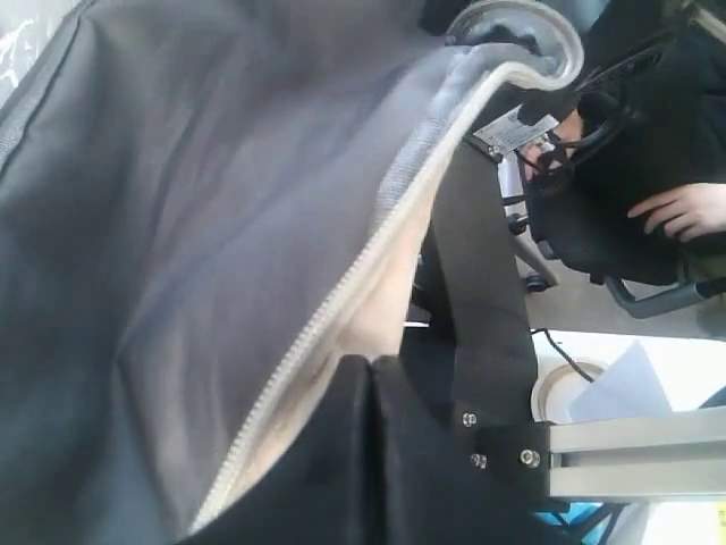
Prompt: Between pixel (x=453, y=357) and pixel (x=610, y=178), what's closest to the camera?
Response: Between pixel (x=453, y=357) and pixel (x=610, y=178), the one closer to the camera is pixel (x=453, y=357).

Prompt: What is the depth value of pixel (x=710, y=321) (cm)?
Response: The photo places pixel (x=710, y=321) at a depth of 147.6 centimeters.

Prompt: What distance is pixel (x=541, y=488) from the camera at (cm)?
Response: Pixel (x=541, y=488) sits 33.4 centimeters from the camera.

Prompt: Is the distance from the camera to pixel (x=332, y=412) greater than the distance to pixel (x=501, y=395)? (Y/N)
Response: N

